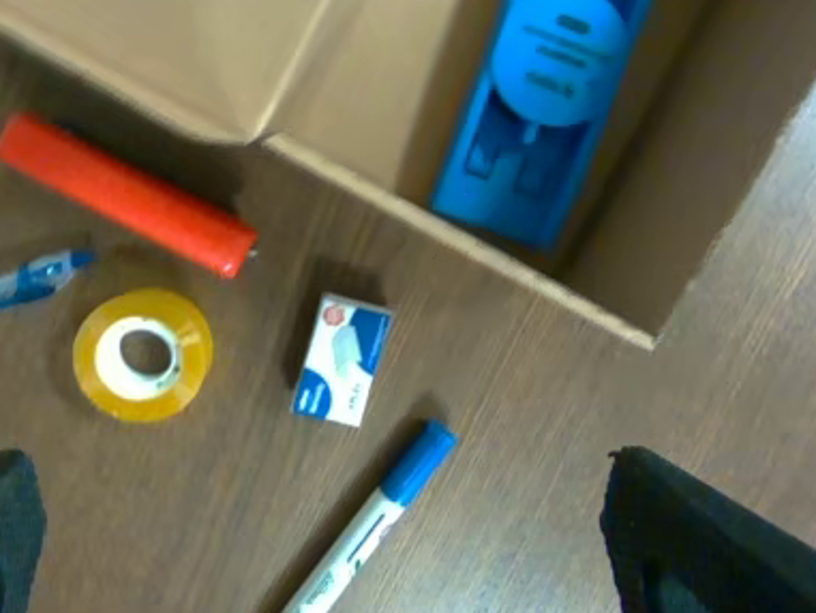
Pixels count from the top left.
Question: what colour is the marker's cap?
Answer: blue

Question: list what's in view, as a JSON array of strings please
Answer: ["open cardboard box", "plastic holder with a round label", "cylinder", "tape roll", "small carton", "marker", "partly visible pen-like item", "gripper fingers"]

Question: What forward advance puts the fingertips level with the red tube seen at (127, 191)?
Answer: 17.4 centimeters

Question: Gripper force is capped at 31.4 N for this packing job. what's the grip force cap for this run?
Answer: 31.4 N

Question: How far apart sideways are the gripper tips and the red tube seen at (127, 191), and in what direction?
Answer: 7.8 centimeters to the left

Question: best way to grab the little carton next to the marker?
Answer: Grip it lightly across its two long sides so the thin card doesn't crush.

